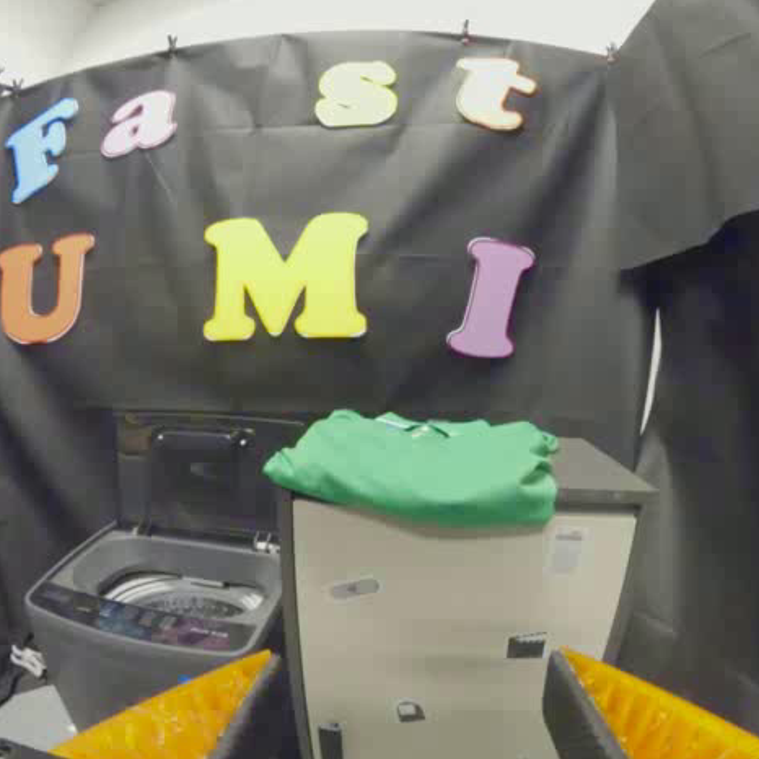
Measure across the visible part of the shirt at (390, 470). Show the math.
True size ≈ 29.0 cm
Edges: (266, 464), (557, 480)
Size in pixels = √((557 − 266)² + (480 − 464)²) = 291 px
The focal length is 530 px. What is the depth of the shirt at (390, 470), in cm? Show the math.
Distance from the camera = focal length × true size / size in pixels = 530 × 29.0 / 291 = 52.8 cm
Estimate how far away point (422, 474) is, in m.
0.515
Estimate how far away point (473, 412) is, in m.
1.131
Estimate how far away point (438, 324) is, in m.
1.068
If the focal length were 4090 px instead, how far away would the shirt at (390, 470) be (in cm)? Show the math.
Distance from the camera = focal length × true size / size in pixels = 4090 × 29.0 / 291 = 407.6 cm
